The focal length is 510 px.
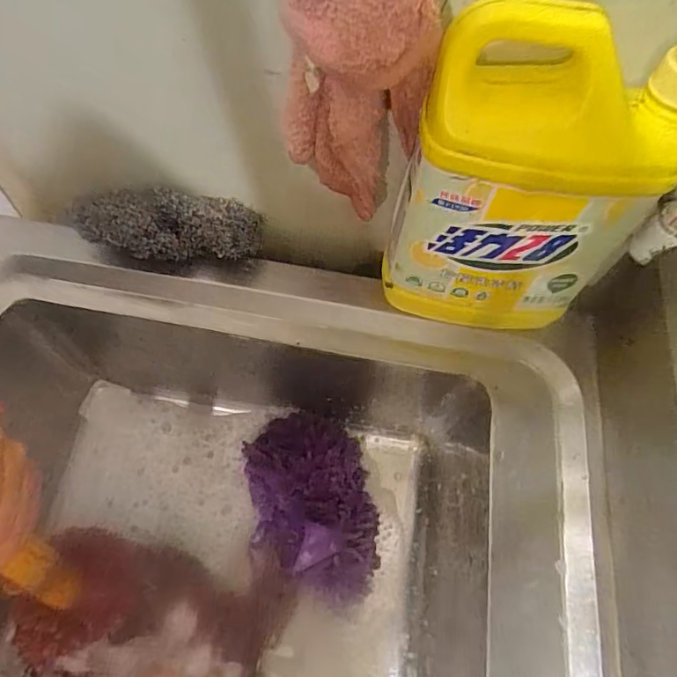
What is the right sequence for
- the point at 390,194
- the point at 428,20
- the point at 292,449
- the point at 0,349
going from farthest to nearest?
the point at 292,449, the point at 0,349, the point at 390,194, the point at 428,20

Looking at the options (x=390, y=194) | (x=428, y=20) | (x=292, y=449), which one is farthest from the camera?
(x=292, y=449)

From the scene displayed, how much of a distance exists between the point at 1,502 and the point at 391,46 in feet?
1.027

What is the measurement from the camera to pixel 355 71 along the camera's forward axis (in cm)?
25.1

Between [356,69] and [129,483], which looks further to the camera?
[129,483]

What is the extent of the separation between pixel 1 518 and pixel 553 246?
0.354 m

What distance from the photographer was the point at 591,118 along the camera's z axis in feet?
0.807

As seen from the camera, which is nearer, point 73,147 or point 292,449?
point 73,147

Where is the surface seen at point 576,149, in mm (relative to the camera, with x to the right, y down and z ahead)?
(118, -96, 257)

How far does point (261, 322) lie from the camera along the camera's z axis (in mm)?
421

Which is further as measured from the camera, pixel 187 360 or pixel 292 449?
pixel 292 449

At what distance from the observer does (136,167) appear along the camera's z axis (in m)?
0.446

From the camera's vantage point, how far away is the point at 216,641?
460mm

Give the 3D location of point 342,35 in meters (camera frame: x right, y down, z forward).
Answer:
(0.002, -0.150, 0.243)

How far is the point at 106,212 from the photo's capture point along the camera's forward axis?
387 millimetres

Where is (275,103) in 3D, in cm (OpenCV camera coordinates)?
(-4.3, -16.0, 33.5)

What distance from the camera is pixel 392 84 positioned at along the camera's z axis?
0.263m

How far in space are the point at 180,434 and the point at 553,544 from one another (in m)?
0.400

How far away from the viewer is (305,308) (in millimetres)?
424

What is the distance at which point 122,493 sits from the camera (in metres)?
0.569

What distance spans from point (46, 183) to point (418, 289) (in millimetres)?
365

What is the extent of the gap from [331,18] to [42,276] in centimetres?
32.7

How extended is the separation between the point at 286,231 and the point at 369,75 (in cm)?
22.2
